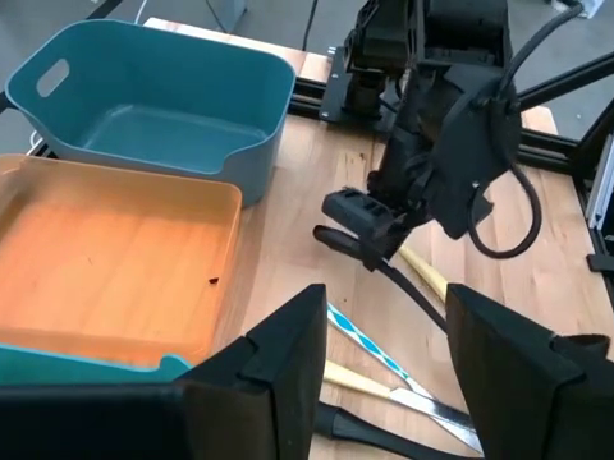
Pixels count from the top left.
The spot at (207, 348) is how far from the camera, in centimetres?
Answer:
roughly 41.3 cm
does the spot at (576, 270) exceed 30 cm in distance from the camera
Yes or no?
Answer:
yes
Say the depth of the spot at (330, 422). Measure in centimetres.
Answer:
roughly 36.4 cm
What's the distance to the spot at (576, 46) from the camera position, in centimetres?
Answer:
roughly 285.5 cm
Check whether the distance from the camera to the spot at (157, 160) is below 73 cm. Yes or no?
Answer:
yes
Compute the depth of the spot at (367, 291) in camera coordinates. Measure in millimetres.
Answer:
roughly 473 mm
